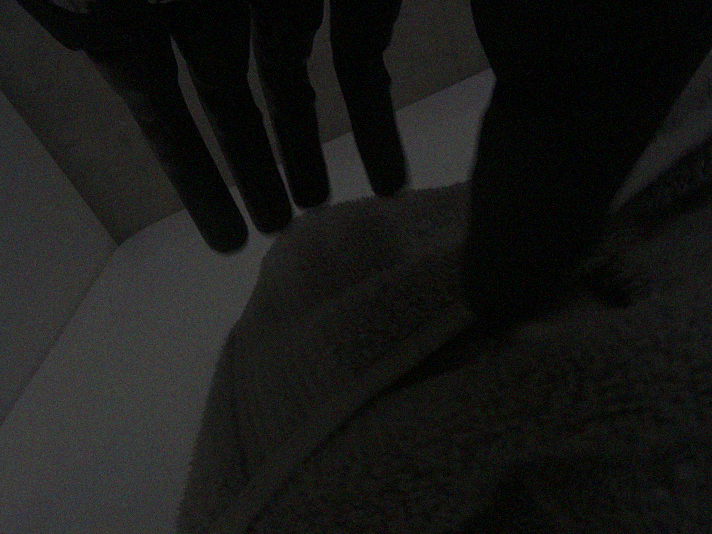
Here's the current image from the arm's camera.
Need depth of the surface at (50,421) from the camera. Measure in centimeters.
28.2cm
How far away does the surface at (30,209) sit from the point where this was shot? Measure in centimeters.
46.3cm
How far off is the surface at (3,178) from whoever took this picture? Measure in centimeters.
44.6cm
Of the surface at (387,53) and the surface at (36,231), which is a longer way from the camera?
The surface at (387,53)
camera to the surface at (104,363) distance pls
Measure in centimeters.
31.9cm
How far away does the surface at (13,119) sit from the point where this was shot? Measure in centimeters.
51.2cm
